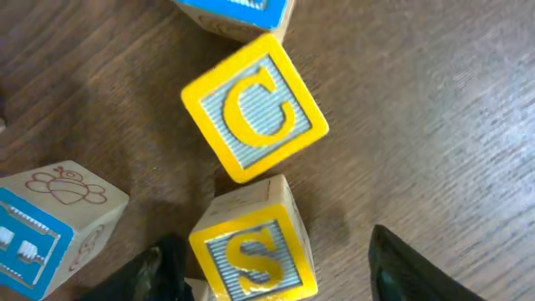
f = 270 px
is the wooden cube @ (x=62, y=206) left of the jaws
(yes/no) Yes.
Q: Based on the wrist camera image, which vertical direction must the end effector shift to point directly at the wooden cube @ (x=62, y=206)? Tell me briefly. Shift up, then it points at the wooden cube @ (x=62, y=206).
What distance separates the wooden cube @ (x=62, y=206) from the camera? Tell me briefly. Looks like 8.9 centimeters.
